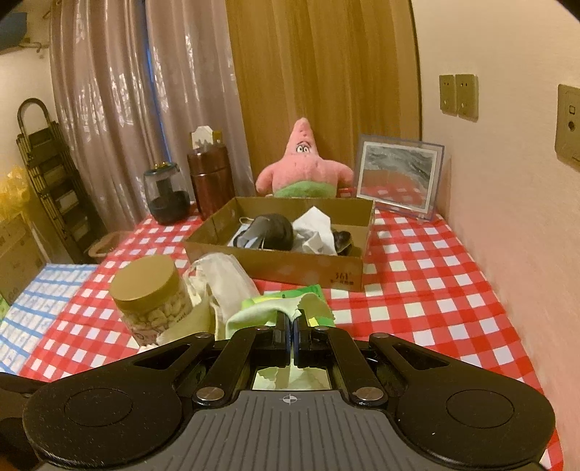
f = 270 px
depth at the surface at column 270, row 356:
89 millimetres
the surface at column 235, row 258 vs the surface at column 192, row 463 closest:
the surface at column 192, row 463
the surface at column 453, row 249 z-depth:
461 millimetres
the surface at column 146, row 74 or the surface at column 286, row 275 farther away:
the surface at column 146, row 74
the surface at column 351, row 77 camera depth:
596 millimetres
